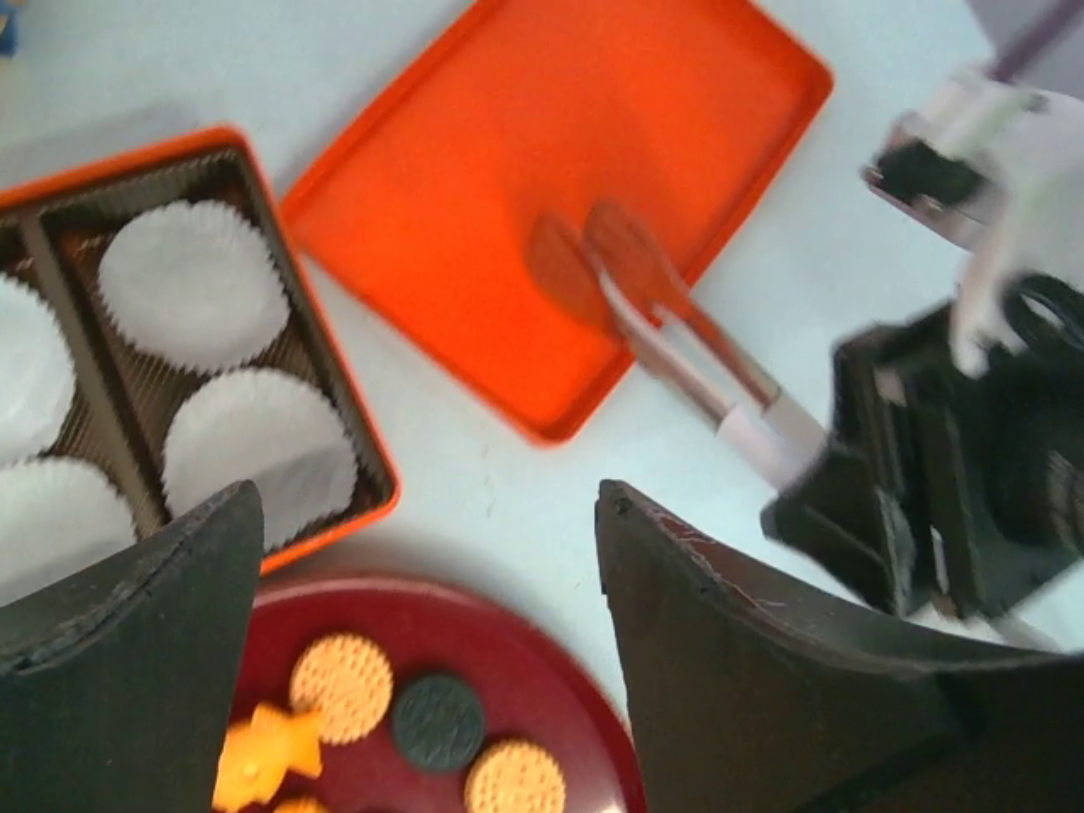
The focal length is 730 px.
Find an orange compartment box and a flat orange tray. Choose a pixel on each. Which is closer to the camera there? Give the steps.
Orange compartment box: pixel (331, 363), depth ≈ 34.2 cm
Flat orange tray: pixel (525, 204), depth ≈ 42.4 cm
Depths: 34.2 < 42.4
Closer: orange compartment box
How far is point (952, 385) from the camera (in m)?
0.201
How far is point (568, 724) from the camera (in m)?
0.366
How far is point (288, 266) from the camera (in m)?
0.345
